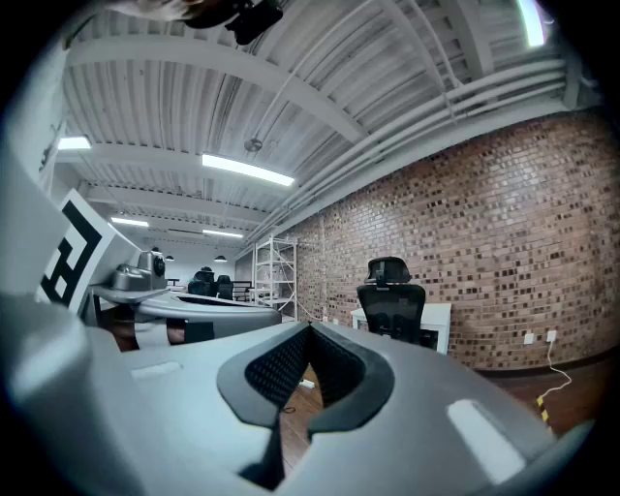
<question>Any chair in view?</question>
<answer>Yes</answer>
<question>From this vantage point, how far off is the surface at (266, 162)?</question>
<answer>Approx. 2.19 m</answer>
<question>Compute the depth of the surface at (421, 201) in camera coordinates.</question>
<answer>Approx. 1.36 m</answer>
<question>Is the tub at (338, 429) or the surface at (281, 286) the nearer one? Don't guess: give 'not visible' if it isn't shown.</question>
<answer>not visible</answer>
